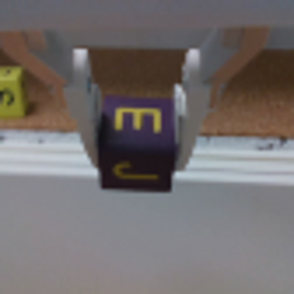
How wide does the hand have to open to take the purple block at (138, 148) (millimetres)? Digits only.
37

The small yellow block at (12, 99) to the purple block at (138, 148), how far (millimetres)? Digits only.
182

depth of the small yellow block at (12, 99)
In millimetres, please. Digits only.
319

